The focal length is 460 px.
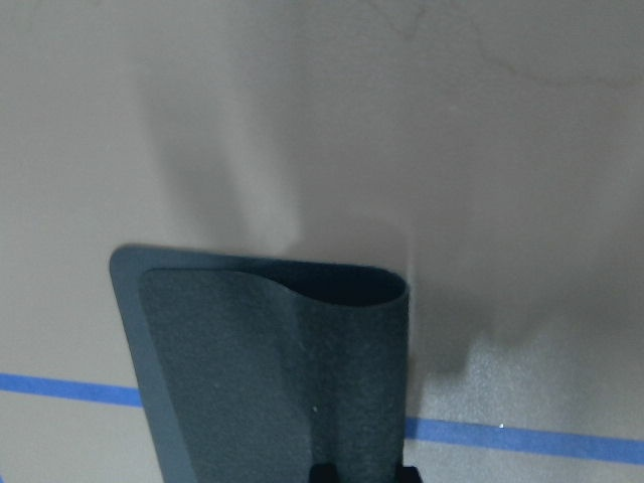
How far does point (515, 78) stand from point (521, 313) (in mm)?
64

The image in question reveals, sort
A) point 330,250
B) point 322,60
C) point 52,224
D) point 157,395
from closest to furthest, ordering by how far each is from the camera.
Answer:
point 322,60 → point 330,250 → point 52,224 → point 157,395

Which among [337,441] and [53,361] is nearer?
[337,441]

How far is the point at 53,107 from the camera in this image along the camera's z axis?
137 mm

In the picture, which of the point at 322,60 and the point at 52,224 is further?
the point at 52,224

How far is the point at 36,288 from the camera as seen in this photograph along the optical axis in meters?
0.171

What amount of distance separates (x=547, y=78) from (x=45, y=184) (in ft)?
0.489

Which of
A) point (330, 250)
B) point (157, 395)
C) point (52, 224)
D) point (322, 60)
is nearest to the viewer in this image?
point (322, 60)

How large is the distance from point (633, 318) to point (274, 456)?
4.91 inches

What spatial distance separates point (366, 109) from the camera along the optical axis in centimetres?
11.7

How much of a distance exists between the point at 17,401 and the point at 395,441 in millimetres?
169

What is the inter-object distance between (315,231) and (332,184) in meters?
0.016

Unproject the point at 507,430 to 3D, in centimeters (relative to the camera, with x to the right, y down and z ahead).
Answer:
(5.9, 6.1, 14.9)

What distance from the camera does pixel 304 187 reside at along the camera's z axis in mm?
130

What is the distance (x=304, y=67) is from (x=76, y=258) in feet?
0.341

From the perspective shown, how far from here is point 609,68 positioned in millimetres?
102

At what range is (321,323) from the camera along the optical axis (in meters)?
0.131

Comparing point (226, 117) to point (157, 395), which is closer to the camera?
point (226, 117)

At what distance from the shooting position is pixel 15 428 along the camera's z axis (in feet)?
0.697

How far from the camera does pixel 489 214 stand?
12.2 centimetres

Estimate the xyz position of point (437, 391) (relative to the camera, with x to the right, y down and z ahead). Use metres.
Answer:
(0.037, 0.049, 0.148)

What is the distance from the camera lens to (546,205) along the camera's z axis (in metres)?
0.117

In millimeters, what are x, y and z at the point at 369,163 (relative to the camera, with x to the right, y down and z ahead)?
(13, -20, 123)
